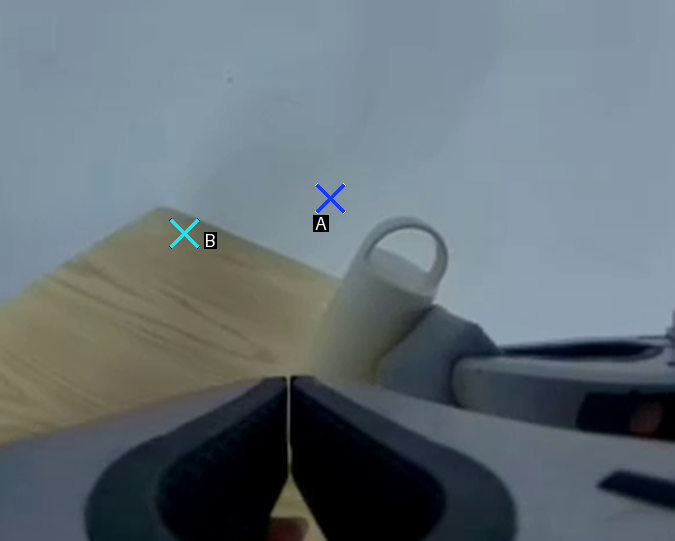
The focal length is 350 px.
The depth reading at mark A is 22 in.
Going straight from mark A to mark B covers 9 in.
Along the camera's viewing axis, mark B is 20 in out.
